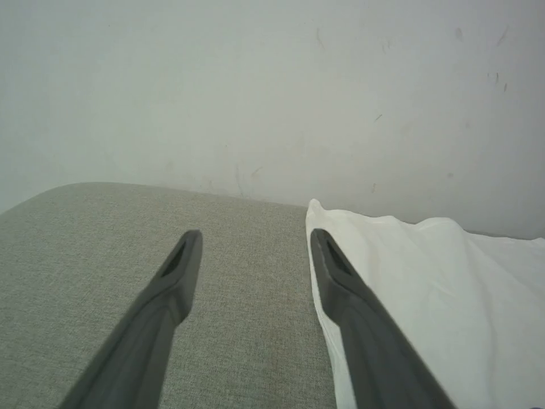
Which has the lower depth value, the point at 447,221 or the point at 69,330?
The point at 69,330

Is the distance from the camera to the point at 231,246 greater than the distance to the point at 148,363? Reply YES or NO.
YES

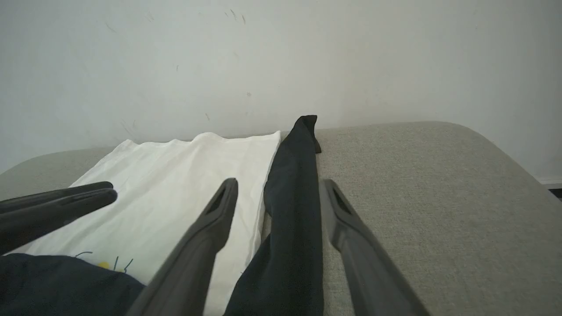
Which has the lower depth value, the point at 47,55 or the point at 345,173?
The point at 345,173

Is the distance from the camera to the point at 223,291 greater than the distance to the point at 492,105? Reply YES or NO.
NO

